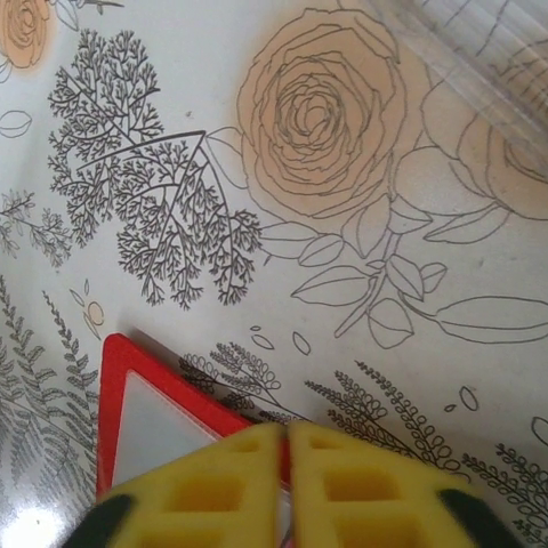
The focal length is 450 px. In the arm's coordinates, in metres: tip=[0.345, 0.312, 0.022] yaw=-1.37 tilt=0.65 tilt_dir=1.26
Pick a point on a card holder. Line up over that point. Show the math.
Card holder: pixel (117, 377)
Spot straight below the gripper: (304, 428)
Gap right in the image ≈ -0.057 m
Gap up in the image ≈ 0.002 m
Image right, in the arm's axes = (cos(yaw), sin(yaw)) = (cos(-1.37), sin(-1.37)) = (0.199, -0.980)
Image up, in the arm's axes = (-sin(yaw), cos(yaw)) = (0.980, 0.199)
Move = gap right × image right + gap up × image up = -0.057 × (0.199, -0.980) + 0.002 × (0.980, 0.199) = (-0.009, 0.056) m
Target = tip + move = (0.345, 0.312) + (-0.009, 0.056) = (0.336, 0.368) m
Length of the move = √((-0.009)² + 0.056²) = 0.057 m
Lined up to begin with (within 0.02 m)? 0.057 ≥ 0.02, so no
